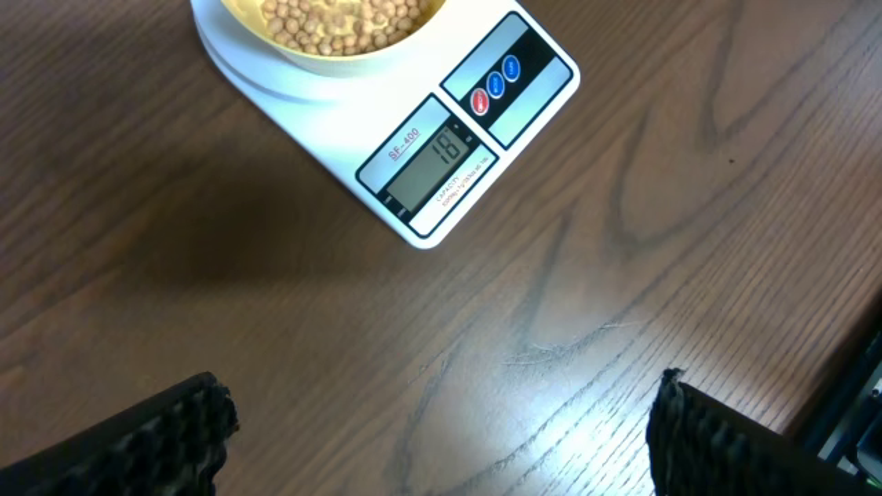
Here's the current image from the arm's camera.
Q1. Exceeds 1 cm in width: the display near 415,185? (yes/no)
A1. yes

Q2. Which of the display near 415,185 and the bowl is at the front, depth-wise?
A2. the bowl

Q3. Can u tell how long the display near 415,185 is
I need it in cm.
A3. 5.2 cm

